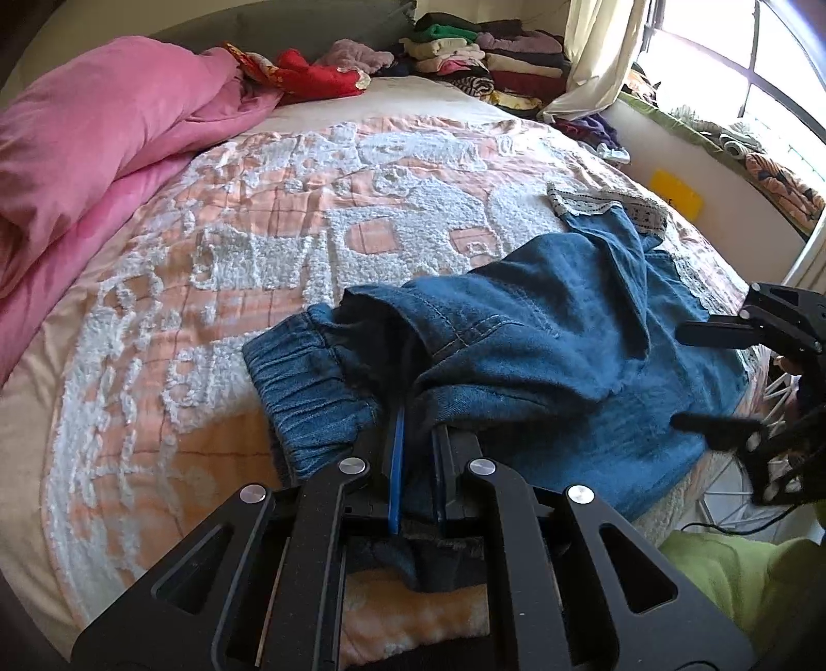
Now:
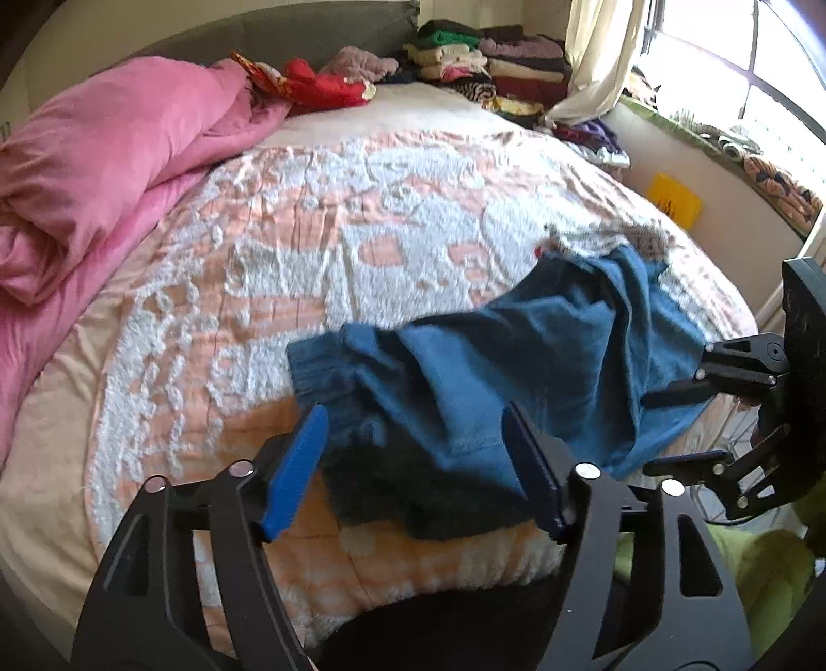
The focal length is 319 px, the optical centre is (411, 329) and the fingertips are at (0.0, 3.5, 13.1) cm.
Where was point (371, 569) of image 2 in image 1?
[361, 624]
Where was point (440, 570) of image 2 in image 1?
[445, 621]
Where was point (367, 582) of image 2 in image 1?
[357, 639]
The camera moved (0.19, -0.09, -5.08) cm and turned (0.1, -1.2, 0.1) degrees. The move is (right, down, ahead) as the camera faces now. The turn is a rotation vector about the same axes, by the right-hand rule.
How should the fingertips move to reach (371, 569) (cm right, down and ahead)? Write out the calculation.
Match in image 1: (361, 624)
Lens distortion: too large to triangulate
Depth by eye ≈ 16.1 cm
Right of the camera ≈ -2.6 cm
Down from the camera ≈ 15.5 cm
Offset = (right, down, depth) - fingertips = (-2.6, 15.5, 16.1) - (0.0, 3.5, 13.1) = (-2.6, 12.0, 3.0) cm
Between the fingers? no
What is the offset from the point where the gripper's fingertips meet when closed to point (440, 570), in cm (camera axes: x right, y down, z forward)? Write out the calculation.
Match in image 1: (445, 621)
Lens distortion: too large to triangulate
Depth by eye ≈ 16.8 cm
Right of the camera ≈ 1.9 cm
Down from the camera ≈ 16.2 cm
Offset = (right, down, depth) - fingertips = (1.9, 16.2, 16.8) - (0.0, 3.5, 13.1) = (1.9, 12.7, 3.7) cm
Between the fingers? no
